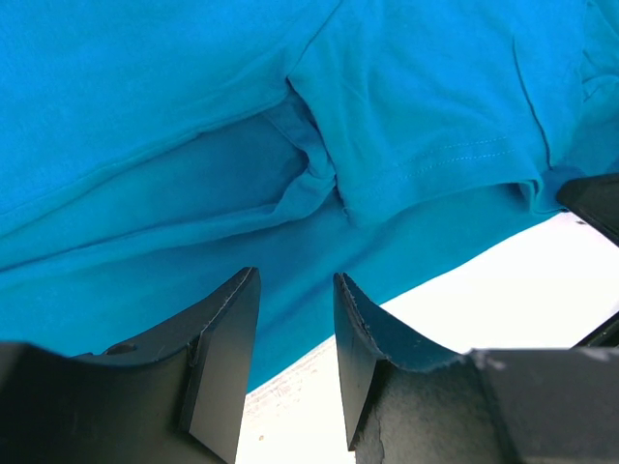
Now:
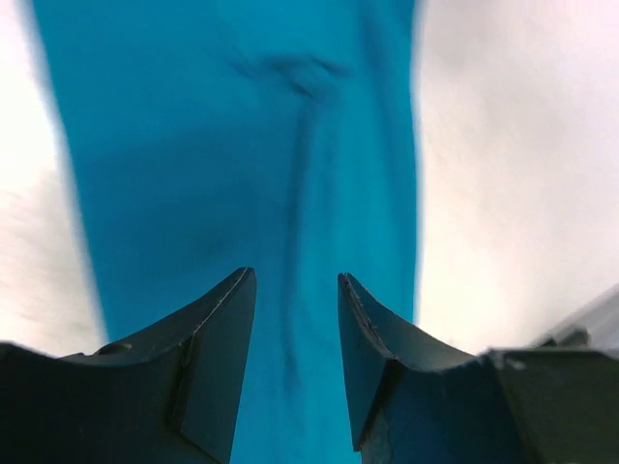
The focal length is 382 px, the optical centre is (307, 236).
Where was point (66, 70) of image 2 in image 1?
out of view
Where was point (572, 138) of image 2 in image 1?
out of view
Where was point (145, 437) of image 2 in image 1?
on the gripper
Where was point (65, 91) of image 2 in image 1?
out of view
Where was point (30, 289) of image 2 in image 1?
out of view
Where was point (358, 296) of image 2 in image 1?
on the gripper
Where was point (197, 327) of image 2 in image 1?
on the gripper
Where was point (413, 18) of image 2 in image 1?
out of view
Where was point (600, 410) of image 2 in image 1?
on the gripper
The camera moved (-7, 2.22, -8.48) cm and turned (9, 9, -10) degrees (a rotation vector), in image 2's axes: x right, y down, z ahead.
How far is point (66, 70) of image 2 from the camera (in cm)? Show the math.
Same point in image 1: out of view, so can't triangulate
Estimated depth ≈ 17.0 cm
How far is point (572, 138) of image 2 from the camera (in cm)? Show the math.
Same point in image 1: out of view, so can't triangulate
Estimated depth ≈ 35.7 cm
